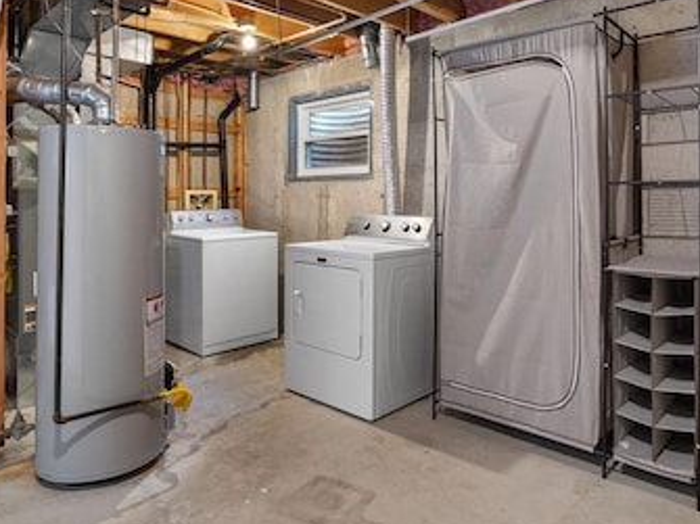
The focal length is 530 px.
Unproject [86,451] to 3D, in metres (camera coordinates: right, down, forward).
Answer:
(-1.06, 0.75, 2.28)

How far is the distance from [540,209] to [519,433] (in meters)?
1.13

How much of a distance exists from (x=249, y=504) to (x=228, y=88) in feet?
13.3

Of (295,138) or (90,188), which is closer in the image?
(90,188)

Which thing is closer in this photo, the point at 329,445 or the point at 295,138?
the point at 329,445

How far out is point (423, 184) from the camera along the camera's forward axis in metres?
3.56

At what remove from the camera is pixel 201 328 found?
12.9 feet

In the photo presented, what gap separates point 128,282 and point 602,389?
2.06 m

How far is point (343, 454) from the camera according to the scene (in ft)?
8.28

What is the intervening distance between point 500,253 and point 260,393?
65.9 inches

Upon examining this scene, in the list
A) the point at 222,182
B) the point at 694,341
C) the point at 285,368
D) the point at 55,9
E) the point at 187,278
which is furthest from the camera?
the point at 222,182

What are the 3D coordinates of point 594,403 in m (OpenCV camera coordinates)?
(1.05, 0.59, 2.28)

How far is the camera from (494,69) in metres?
2.40

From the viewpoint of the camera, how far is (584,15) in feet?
8.80

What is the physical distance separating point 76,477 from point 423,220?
221cm

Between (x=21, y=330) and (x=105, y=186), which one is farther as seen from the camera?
(x=21, y=330)

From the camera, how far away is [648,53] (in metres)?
2.47

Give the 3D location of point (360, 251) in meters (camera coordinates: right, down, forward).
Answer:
(0.07, -0.07, 2.84)

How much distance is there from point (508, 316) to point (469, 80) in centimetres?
116

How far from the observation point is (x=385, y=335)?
2.86 metres

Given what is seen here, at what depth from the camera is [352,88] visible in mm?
4001

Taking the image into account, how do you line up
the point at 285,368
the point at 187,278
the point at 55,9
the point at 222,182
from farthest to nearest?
the point at 222,182
the point at 187,278
the point at 285,368
the point at 55,9

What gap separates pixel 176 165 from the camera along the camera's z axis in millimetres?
5022
